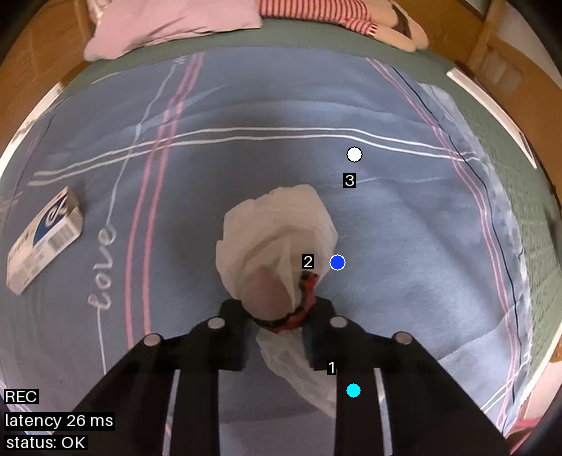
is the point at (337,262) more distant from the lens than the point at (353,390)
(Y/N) Y
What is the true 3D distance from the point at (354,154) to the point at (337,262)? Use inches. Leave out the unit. 4.0
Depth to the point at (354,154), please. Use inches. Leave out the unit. 7.0
